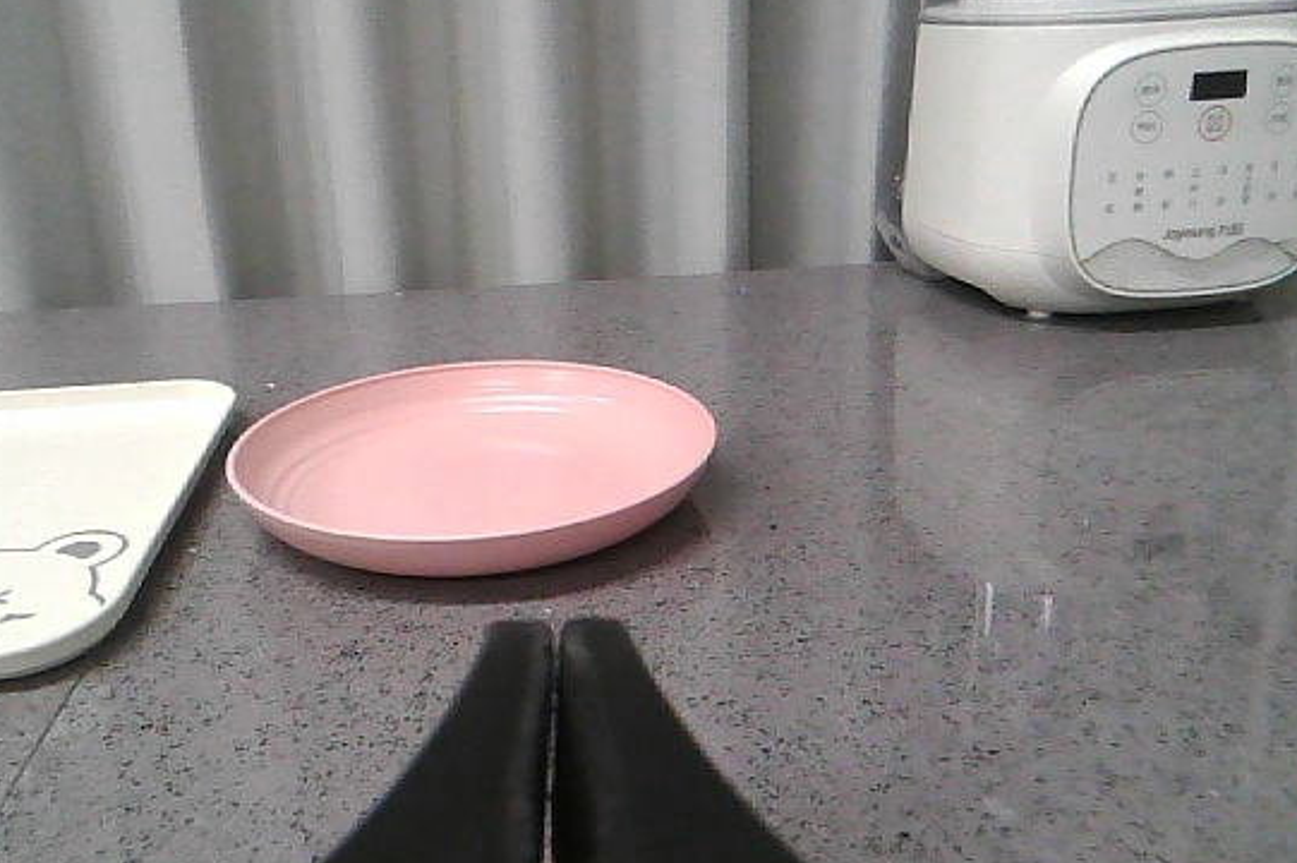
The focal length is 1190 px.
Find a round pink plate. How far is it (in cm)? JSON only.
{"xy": [480, 466], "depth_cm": 50.4}
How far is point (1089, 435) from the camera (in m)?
0.52
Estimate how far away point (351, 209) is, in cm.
83.3
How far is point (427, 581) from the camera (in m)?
0.42
